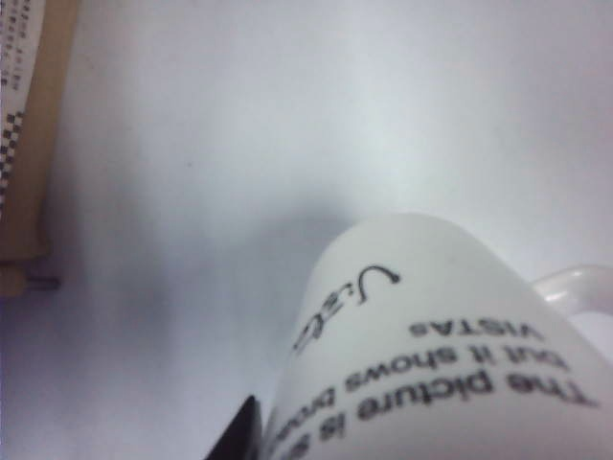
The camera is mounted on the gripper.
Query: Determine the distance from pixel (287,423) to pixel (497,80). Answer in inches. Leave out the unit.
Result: 8
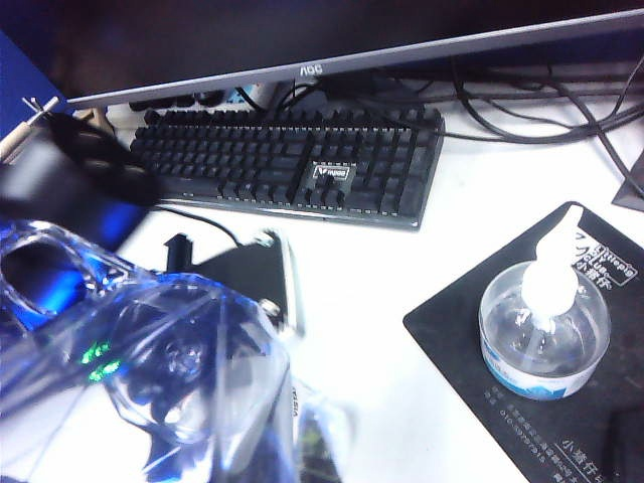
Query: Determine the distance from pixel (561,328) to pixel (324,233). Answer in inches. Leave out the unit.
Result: 11
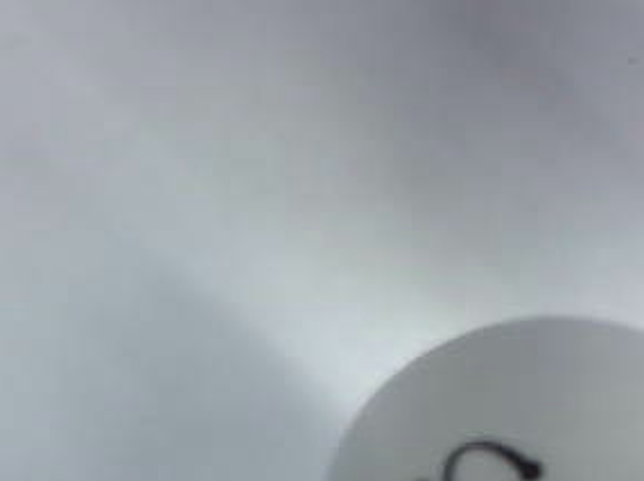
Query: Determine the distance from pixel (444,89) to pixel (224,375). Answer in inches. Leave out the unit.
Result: 4
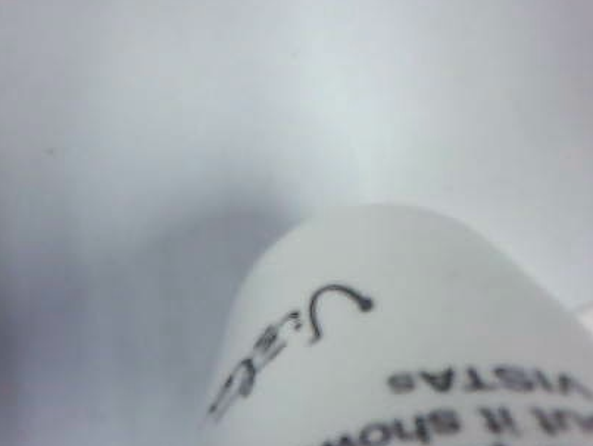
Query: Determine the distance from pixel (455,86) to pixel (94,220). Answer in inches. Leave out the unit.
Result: 5
